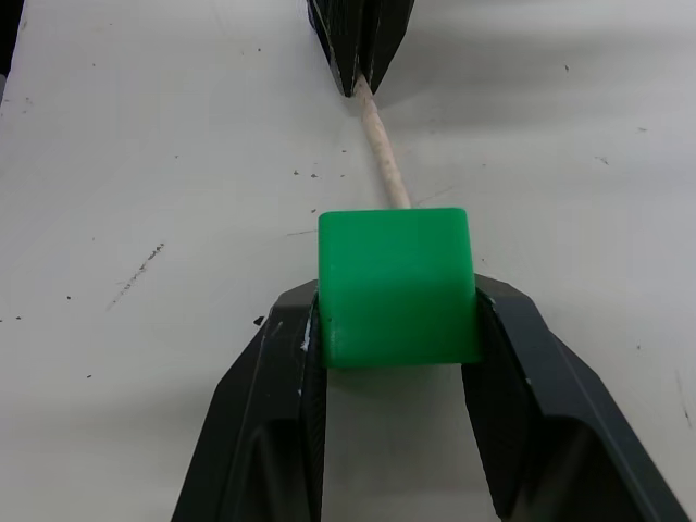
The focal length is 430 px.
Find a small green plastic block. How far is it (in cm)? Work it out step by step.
Position in the image: (397, 285)
Endpoints: (394, 209), (400, 365)
Size in the image = √((400 − 394)² + (365 − 209)²) = 156 px
Physical size ≈ 3.0 cm
Depth = focal length × physical size / size in the image = 430 × 3.0 / 156 = 8.3 cm
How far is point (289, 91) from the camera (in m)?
0.12
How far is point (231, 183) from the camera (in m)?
0.11
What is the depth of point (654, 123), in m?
0.12
